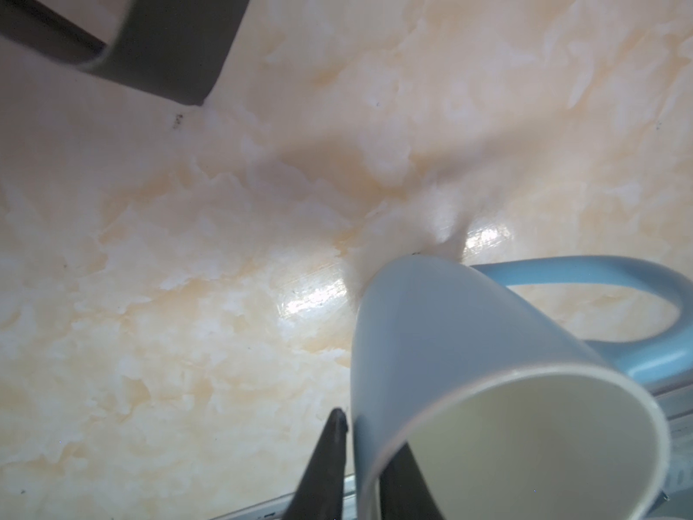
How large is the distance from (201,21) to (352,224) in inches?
3.73

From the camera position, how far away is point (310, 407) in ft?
0.631

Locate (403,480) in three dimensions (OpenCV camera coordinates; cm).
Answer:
(1.3, 4.6, 6.3)

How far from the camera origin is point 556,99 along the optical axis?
5.43 inches

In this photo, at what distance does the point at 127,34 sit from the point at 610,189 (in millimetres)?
212

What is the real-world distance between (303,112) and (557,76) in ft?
0.404

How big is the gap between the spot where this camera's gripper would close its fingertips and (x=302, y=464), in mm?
148

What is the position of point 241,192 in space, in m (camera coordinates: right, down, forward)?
(-0.051, -0.031, 0.146)

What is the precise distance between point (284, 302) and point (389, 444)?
112mm

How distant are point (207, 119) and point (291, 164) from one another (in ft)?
0.132

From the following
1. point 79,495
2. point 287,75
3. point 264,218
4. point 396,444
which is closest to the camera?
point 396,444

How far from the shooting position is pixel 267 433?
19.8 cm

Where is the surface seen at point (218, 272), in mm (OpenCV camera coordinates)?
(-68, 6, 159)

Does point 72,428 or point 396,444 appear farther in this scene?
point 72,428

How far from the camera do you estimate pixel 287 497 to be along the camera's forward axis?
219mm

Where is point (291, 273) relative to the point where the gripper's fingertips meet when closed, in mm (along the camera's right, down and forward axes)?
(-34, -44, 68)

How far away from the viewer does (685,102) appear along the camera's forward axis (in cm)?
14.1

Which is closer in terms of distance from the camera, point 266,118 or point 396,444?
point 396,444

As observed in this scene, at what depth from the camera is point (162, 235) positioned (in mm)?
152

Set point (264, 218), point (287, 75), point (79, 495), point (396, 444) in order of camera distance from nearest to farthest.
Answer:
1. point (396, 444)
2. point (287, 75)
3. point (264, 218)
4. point (79, 495)

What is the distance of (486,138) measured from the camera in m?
0.143

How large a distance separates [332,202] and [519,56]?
10.9 cm

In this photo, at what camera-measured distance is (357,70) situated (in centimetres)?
13.1

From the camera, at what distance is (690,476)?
22.8 cm

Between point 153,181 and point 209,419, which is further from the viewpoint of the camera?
point 209,419

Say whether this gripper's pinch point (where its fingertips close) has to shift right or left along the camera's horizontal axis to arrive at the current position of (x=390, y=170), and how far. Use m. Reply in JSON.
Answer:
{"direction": "right", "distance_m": 0.019}

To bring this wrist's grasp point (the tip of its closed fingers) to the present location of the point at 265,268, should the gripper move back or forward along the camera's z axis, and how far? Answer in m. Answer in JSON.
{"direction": "forward", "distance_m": 0.066}
